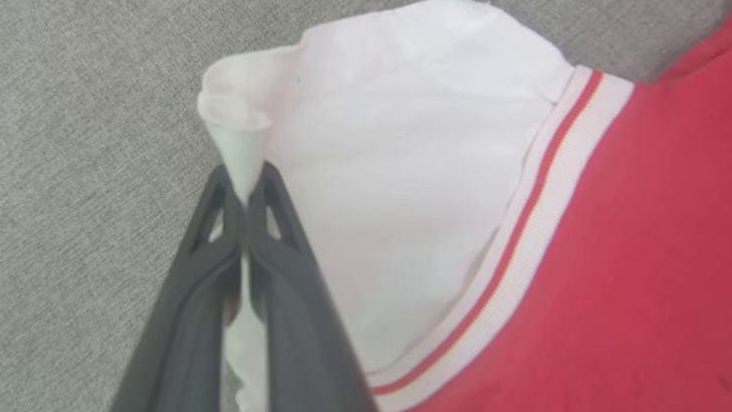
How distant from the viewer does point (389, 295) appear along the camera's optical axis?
165 mm

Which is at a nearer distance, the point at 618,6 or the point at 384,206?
the point at 384,206

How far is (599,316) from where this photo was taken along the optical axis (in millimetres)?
178

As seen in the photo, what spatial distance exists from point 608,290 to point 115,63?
0.19 metres

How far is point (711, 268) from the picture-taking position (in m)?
0.18

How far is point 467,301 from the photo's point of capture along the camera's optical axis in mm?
173

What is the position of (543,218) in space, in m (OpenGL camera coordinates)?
(0.057, -0.003, -0.176)

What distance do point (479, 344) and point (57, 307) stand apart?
146mm

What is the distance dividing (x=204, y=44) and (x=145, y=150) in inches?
1.86

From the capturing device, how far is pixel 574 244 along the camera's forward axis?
17.9 centimetres

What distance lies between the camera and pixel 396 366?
16.8 cm

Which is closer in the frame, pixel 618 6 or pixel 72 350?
pixel 72 350

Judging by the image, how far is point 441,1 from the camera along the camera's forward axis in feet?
0.55

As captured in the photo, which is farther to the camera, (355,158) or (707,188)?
(707,188)

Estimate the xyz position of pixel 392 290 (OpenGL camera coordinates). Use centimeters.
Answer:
(0.8, -2.6, -16.5)

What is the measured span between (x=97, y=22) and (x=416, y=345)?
0.562 feet

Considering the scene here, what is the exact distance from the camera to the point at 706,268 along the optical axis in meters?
0.18

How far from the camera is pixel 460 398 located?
0.17m

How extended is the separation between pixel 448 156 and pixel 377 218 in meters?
0.03

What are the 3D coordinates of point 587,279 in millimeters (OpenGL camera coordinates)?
(71, -23, -179)

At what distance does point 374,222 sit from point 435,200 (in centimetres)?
2.1
